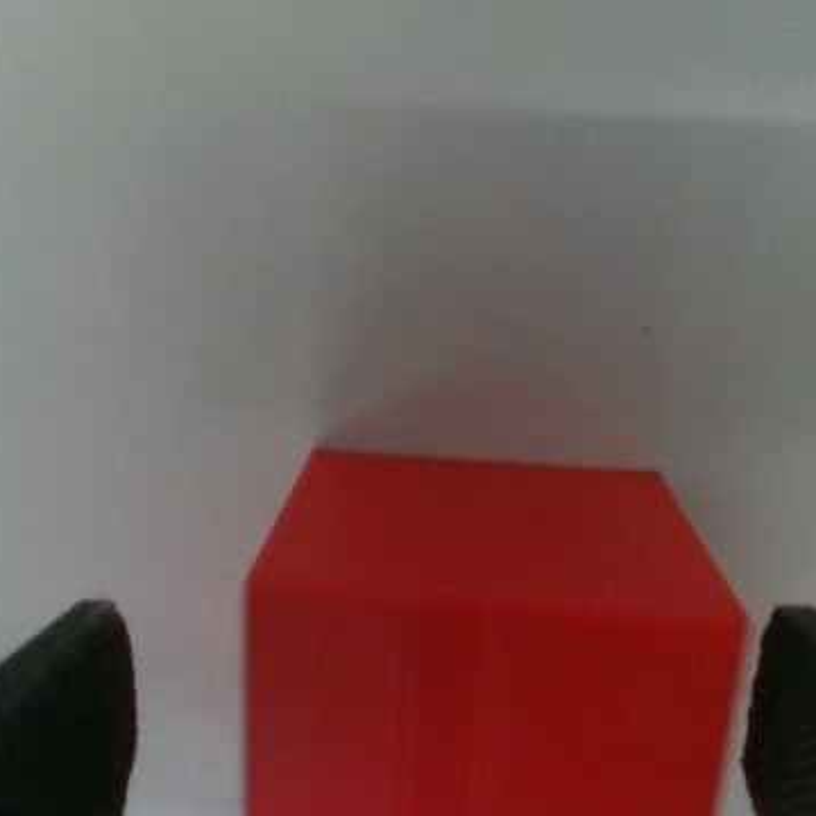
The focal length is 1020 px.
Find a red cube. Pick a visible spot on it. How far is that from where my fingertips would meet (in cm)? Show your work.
Where the fingertips would meet: pixel (440, 682), depth ≈ 11.9 cm
Red cube: pixel (486, 629), depth ≈ 11.4 cm
Forward = object depth - fingertip depth = 11.4 - 11.9 = -0.5 cm
Right of the fingertips ≈ 0.5 cm
Down from the fingertips ≈ -0.7 cm
Distance = sqrt(forward^2 + right^2 + down^2) = sqrt((-0.5)^2 + 0.5^2 + (-0.7)^2) = 1.0 cm
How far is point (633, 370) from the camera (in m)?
0.15
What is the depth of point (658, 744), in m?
0.12
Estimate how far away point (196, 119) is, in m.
0.15
